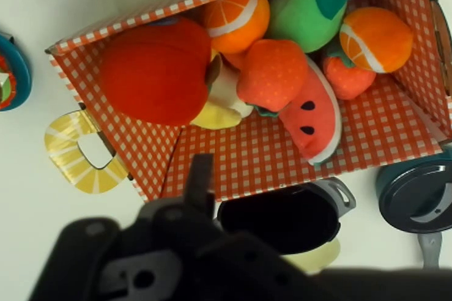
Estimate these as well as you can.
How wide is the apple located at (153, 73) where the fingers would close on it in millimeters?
73
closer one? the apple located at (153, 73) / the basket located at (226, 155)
apple
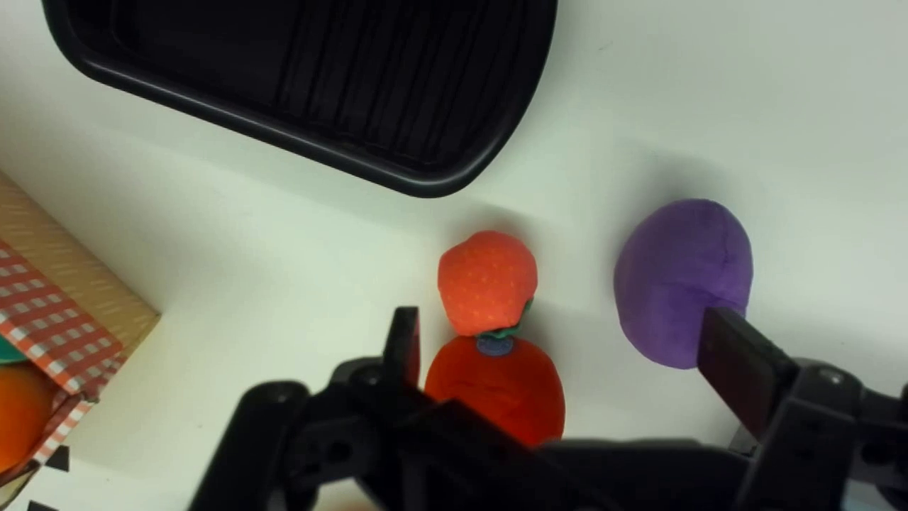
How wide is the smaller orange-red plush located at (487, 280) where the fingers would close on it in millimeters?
55
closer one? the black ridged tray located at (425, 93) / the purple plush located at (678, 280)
purple plush
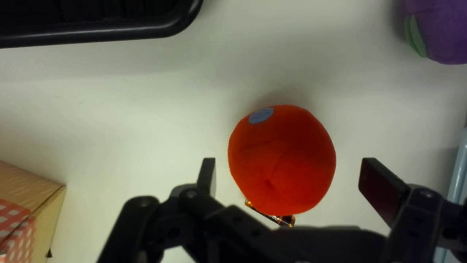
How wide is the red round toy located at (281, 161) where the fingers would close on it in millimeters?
74
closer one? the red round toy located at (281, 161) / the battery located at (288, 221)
red round toy
